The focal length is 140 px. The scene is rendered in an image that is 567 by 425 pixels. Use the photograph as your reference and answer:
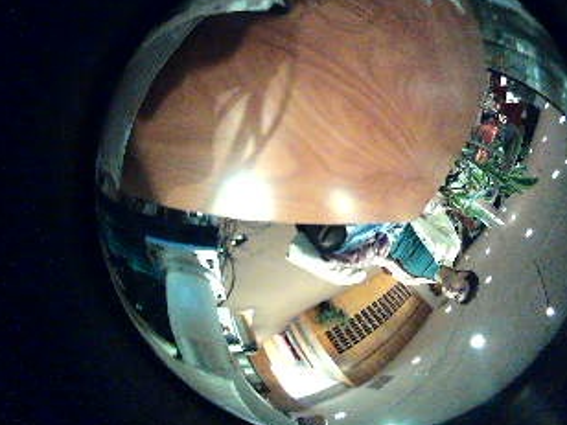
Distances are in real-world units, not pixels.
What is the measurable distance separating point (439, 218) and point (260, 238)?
54.74 inches

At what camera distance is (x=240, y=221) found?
3.715 ft

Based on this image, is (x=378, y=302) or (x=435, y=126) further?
(x=378, y=302)

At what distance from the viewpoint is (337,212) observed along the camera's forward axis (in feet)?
0.475

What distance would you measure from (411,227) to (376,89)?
833 millimetres

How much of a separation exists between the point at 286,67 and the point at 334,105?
4.0 cm

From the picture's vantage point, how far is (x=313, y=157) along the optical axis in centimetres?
9.6

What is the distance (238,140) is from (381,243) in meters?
0.728

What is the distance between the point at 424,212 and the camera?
53.4 centimetres

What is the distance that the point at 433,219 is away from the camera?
0.496 meters

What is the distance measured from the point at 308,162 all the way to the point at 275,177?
2.7 centimetres

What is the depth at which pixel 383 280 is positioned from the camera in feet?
12.572

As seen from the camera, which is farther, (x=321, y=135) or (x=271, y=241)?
(x=271, y=241)

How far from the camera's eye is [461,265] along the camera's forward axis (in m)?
2.193

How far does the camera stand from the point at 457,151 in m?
0.129

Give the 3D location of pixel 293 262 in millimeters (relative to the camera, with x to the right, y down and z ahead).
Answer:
(34, 216, 615)

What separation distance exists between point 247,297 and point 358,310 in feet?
11.501

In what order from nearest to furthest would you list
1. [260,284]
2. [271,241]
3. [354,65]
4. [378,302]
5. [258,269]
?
[354,65] < [271,241] < [258,269] < [260,284] < [378,302]

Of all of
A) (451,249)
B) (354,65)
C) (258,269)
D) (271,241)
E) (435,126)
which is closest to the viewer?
(354,65)

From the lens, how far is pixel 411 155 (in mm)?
112

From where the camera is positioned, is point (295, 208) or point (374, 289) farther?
point (374, 289)

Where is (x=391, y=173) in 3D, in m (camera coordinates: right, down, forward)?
(0.125, -0.044, 0.125)

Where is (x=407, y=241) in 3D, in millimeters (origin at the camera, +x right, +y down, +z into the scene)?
(661, 205, 562)
